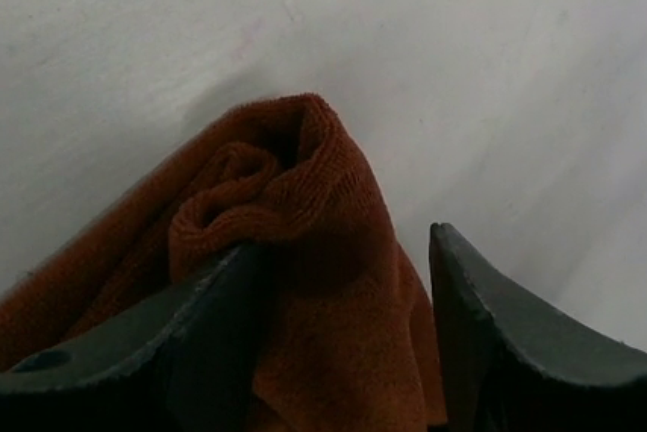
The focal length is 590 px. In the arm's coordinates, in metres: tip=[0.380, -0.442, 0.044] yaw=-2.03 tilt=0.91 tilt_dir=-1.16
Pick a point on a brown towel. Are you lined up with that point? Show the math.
Brown towel: at (347, 378)
Going straight down, the gripper lands at: (350, 229)
Offset right in the picture ≈ -0.002 m
Offset up in the picture ≈ -0.040 m
Picture right, in the arm's axes = (cos(yaw), sin(yaw)) = (cos(-2.03), sin(-2.03)) = (-0.443, -0.896)
Picture up, in the arm's axes = (-sin(yaw), cos(yaw)) = (0.896, -0.443)
Move = offset right × picture right + offset up × picture up = -0.002 × (-0.443, -0.896) + (-0.040) × (0.896, -0.443) = (-0.035, 0.020) m
Target = tip + move = (0.380, -0.442) + (-0.035, 0.020) = (0.345, -0.422) m
Distance to move = √((-0.035)² + 0.020²) = 0.040 m
Lined up (within 0.02 m)? 0.040 ≥ 0.02, so no
